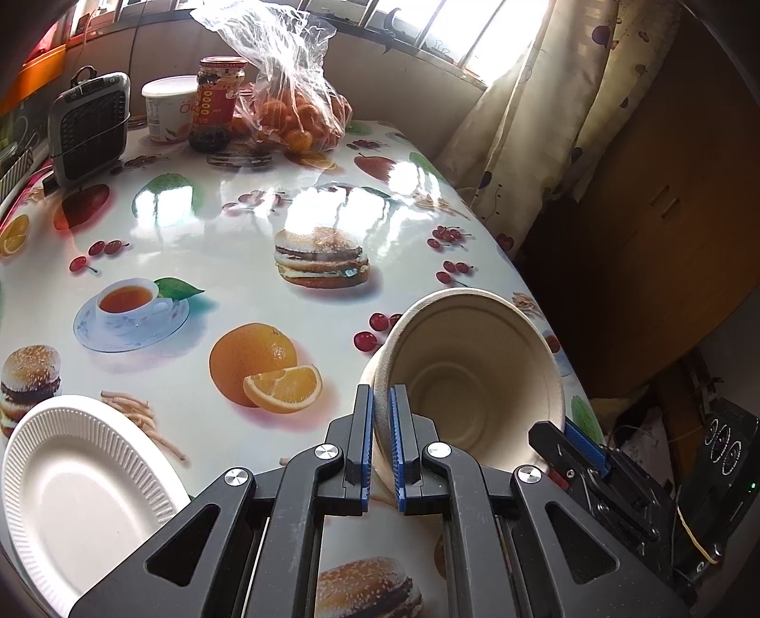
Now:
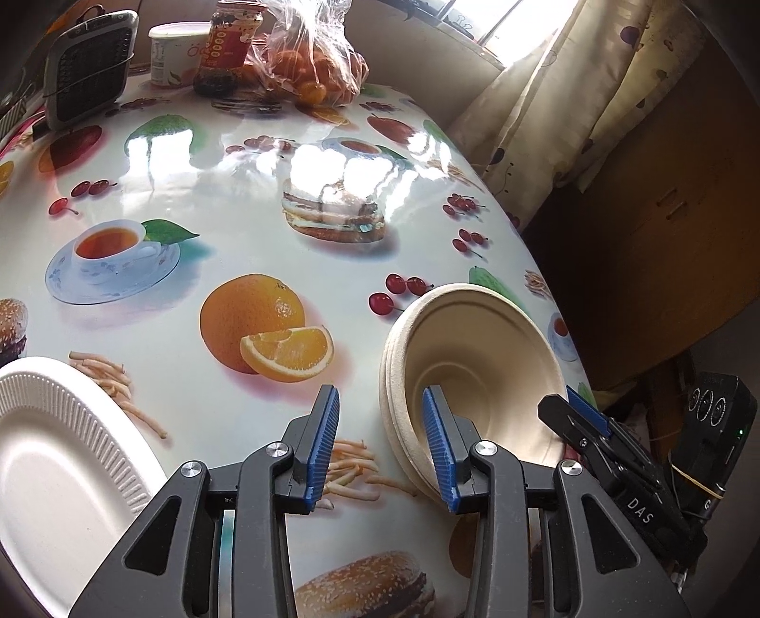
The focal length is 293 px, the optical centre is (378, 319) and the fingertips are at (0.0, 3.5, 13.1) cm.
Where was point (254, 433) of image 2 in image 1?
[258, 455]
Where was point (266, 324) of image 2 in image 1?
[264, 365]
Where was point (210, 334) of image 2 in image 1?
[218, 375]
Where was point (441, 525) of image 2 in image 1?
[426, 534]
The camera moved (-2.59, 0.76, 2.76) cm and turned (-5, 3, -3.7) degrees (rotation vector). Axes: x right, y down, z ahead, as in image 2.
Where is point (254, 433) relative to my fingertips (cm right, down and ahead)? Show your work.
In image 1: (258, 455)
Lens distortion: too large to triangulate
Estimated depth ≈ 13.3 cm
Right of the camera ≈ -6.4 cm
Down from the camera ≈ 5.9 cm
Offset = (right, down, depth) - fingertips = (-6.4, 5.9, 13.3) - (0.0, 3.5, 13.1) = (-6.4, 2.4, 0.2) cm
Between the fingers? no
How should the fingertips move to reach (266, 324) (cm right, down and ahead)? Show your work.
In image 1: (264, 365)
Lens distortion: too large to triangulate
Estimated depth ≈ 16.4 cm
Right of the camera ≈ -6.6 cm
Down from the camera ≈ 0.3 cm
Offset = (right, down, depth) - fingertips = (-6.6, 0.3, 16.4) - (0.0, 3.5, 13.1) = (-6.6, -3.2, 3.3) cm
Between the fingers? no
